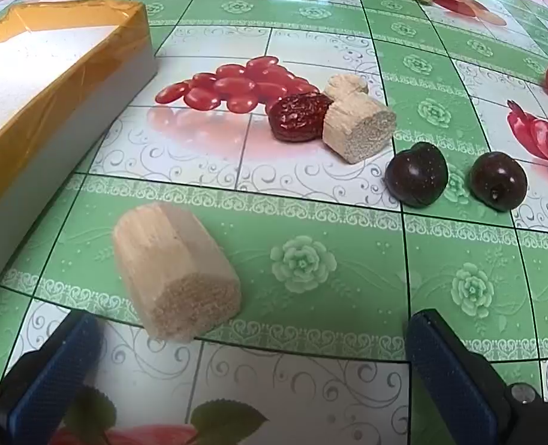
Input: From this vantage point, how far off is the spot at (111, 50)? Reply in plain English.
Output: The range from the camera to the spot at (111, 50) is 13.6 cm.
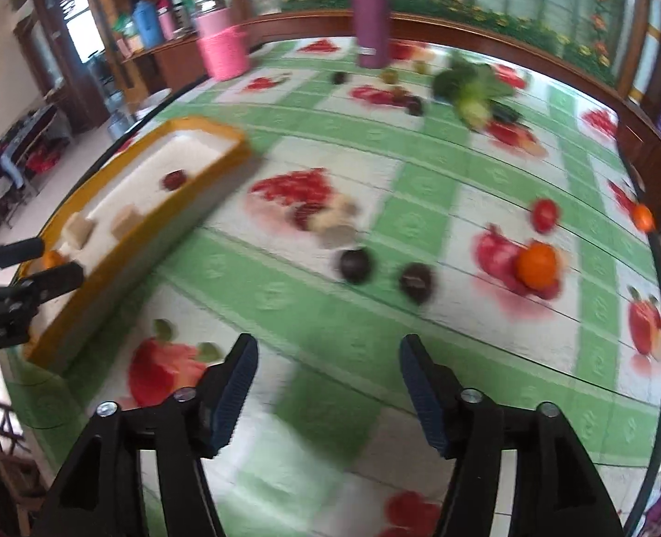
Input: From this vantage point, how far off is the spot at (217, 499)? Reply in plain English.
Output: The range from the camera to the spot at (217, 499) is 12.4 cm.
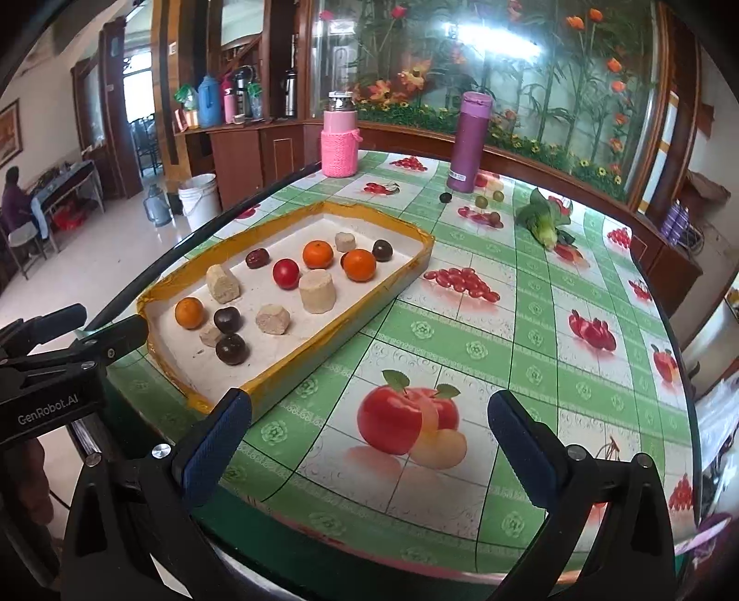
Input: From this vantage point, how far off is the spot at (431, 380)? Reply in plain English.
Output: The range from the camera to the spot at (431, 380) is 23.3 cm.
